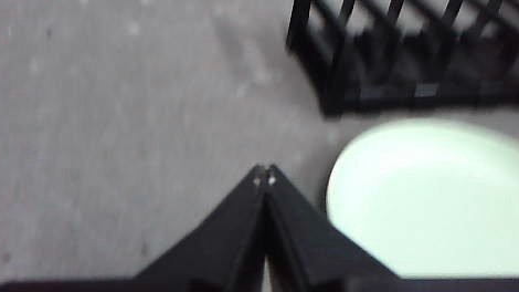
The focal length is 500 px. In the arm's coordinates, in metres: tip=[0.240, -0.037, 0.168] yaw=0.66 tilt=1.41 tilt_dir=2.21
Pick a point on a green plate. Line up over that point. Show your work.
Green plate: at (455, 212)
Spot straight below the gripper: below the image
Error right in the image ≈ 0.154 m
Error up in the image ≈ 0.165 m
Image right, in the arm's axes = (cos(yaw), sin(yaw)) = (cos(0.66), sin(0.66)) = (0.790, 0.613)
Image up, in the arm's axes = (-sin(yaw), cos(yaw)) = (-0.613, 0.790)
Move = error right × image right + error up × image up = 0.154 × (0.790, 0.613) + 0.165 × (-0.613, 0.790) = (0.021, 0.225) m
Target = tip + move = (0.240, -0.037) + (0.021, 0.225) = (0.261, 0.188) m
Length of the move = √(0.021² + 0.225²) = 0.226 m
Lined up to begin with (within 0.02 m)? 0.226 ≥ 0.02, so no
